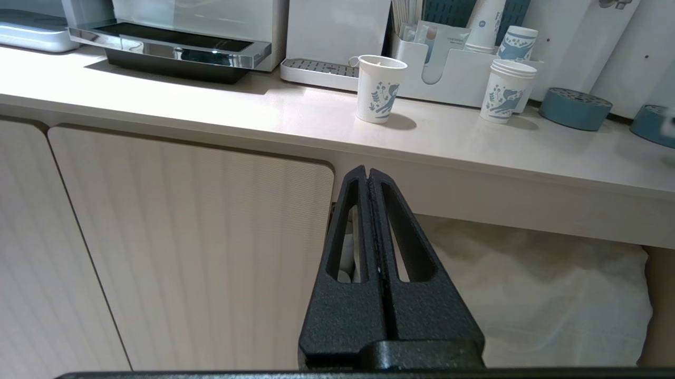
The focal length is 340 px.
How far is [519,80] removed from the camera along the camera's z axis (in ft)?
1.967

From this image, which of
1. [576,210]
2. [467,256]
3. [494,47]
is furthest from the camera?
[467,256]

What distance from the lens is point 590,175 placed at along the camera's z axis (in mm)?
507

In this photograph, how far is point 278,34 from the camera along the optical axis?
0.684 metres

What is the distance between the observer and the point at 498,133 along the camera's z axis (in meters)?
0.596

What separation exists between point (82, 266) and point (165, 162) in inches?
12.26

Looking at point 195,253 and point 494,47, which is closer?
point 195,253

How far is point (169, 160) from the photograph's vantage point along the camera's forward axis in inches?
19.41

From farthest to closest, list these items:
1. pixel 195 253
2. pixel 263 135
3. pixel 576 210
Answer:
pixel 195 253 > pixel 576 210 > pixel 263 135

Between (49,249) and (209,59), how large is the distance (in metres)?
0.438

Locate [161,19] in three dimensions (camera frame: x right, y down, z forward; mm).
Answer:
(-331, -321, 647)

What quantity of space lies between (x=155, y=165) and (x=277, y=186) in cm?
17.6

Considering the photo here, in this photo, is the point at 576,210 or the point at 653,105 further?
the point at 653,105

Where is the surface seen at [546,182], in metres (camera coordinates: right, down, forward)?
(0.297, -0.013, 0.497)

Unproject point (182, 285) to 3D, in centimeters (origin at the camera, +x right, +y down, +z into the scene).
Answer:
(-28.9, 17.4, 64.2)

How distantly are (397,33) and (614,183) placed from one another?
1.448 ft

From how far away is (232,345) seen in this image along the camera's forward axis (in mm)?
742

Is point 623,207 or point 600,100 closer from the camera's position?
point 623,207

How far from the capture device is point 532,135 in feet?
2.027

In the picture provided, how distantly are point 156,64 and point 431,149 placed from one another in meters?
0.481

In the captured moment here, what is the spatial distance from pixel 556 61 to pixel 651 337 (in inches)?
27.01

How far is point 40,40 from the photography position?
0.612 m

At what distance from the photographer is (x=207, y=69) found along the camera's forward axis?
0.593 meters
